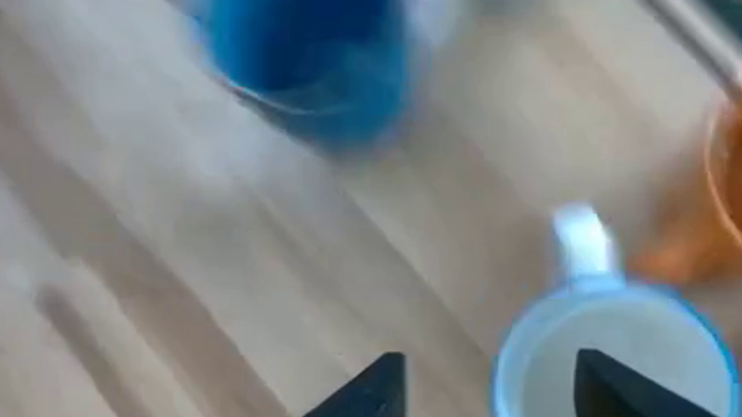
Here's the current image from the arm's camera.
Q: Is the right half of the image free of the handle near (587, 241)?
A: no
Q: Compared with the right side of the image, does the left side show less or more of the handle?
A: less
